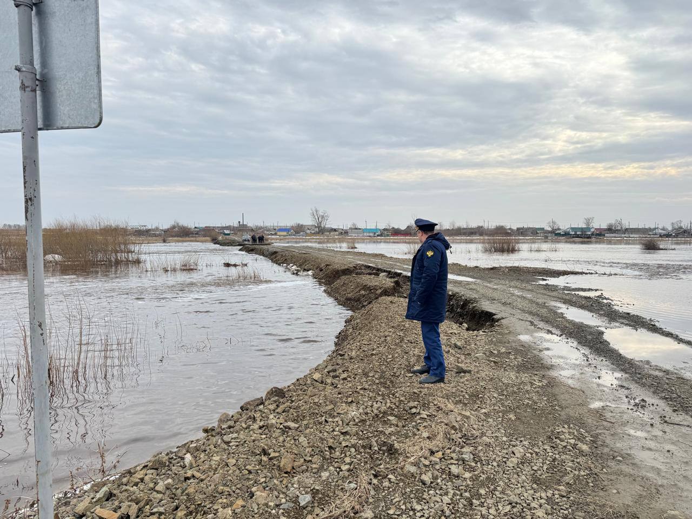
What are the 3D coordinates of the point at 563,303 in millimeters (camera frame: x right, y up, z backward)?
(6645, -1346, -12977)

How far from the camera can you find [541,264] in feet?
99.0

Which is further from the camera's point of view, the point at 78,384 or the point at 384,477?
the point at 78,384

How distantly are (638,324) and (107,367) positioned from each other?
12.1 metres

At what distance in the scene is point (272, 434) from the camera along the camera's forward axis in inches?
172

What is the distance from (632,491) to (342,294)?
1445 cm

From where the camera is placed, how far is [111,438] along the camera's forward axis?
5.60m

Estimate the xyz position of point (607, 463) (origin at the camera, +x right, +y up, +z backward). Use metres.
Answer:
(2.28, -1.78, -3.70)

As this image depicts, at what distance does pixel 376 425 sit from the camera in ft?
14.5

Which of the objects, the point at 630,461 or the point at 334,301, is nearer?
the point at 630,461

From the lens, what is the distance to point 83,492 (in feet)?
12.8

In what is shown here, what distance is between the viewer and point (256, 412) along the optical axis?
17.0ft

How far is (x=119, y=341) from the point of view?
10375 mm

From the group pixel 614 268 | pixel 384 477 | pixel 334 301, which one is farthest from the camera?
pixel 614 268

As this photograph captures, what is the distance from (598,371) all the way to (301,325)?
8.00m

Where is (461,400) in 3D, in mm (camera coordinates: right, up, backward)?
(1364, -1662, -4996)

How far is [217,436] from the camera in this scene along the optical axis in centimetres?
452

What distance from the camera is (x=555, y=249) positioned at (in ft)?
166

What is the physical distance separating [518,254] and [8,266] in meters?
43.2

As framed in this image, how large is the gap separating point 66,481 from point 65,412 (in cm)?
226

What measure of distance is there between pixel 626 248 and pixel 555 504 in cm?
6296

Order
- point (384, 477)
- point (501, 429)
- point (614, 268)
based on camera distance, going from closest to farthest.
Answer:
1. point (384, 477)
2. point (501, 429)
3. point (614, 268)

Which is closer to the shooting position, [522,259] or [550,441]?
[550,441]
